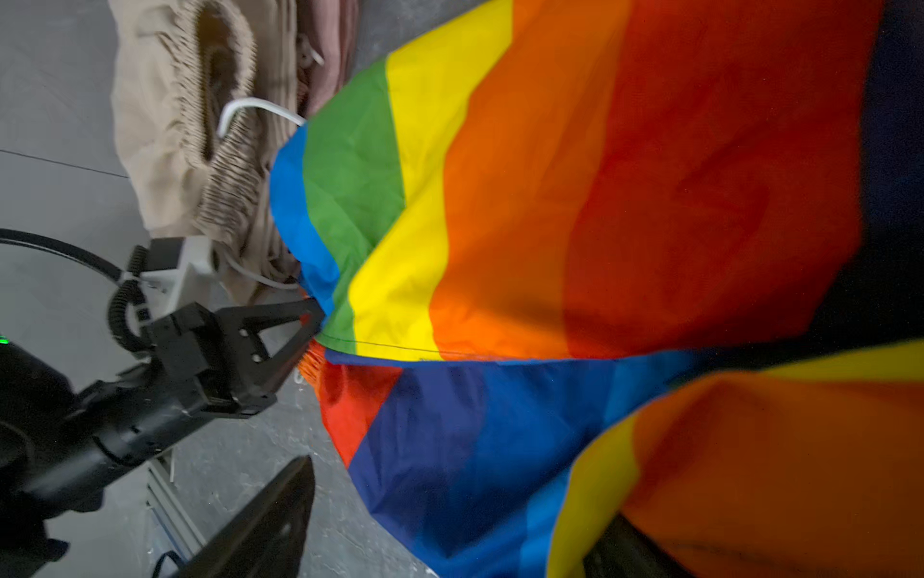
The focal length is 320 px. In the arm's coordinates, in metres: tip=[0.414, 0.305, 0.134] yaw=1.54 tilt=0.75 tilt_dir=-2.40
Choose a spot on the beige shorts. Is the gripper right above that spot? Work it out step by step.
Beige shorts: pixel (174, 150)
Spot straight below the gripper: (533, 399)
Offset right in the picture ~ -0.280 m
Offset up in the picture ~ 0.167 m
Picture right, in the arm's axes = (cos(yaw), sin(yaw)) = (cos(1.54), sin(1.54)) = (0.031, 1.000)
Picture up, in the arm's axes = (-sin(yaw), cos(yaw)) = (-1.000, 0.031)
Move = offset right * picture right + offset up * picture up = -0.280 * (0.031, 1.000) + 0.167 * (-1.000, 0.031) = (-0.176, -0.275) m
New position = tip + move = (0.414, 0.305) + (-0.176, -0.275) = (0.238, 0.030) m
Distance to move = sqrt((-0.176)**2 + (-0.275)**2) = 0.326 m
Lined up (within 0.02 m)? 0.326 >= 0.02, so no
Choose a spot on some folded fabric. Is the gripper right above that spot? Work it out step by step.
Folded fabric: pixel (550, 200)
Spot straight below the gripper: (533, 399)
Offset right in the picture ~ 0.018 m
Offset up in the picture ~ 0.086 m
Picture right, in the arm's axes = (cos(yaw), sin(yaw)) = (cos(1.54), sin(1.54)) = (0.031, 1.000)
Picture up, in the arm's axes = (-sin(yaw), cos(yaw)) = (-1.000, 0.031)
Move = offset right * picture right + offset up * picture up = 0.018 * (0.031, 1.000) + 0.086 * (-1.000, 0.031) = (-0.085, 0.021) m
New position = tip + move = (0.414, 0.305) + (-0.085, 0.021) = (0.329, 0.326) m
Distance to move = sqrt((-0.085)**2 + 0.021**2) = 0.088 m
Lined up (within 0.02 m)? 0.088 >= 0.02, so no
